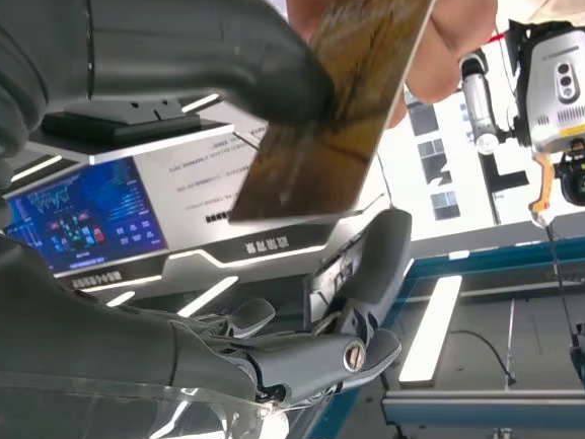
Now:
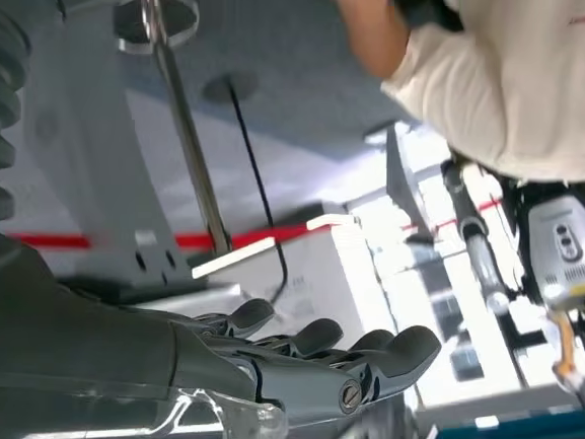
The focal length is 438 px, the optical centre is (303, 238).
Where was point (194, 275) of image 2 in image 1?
[185, 110]
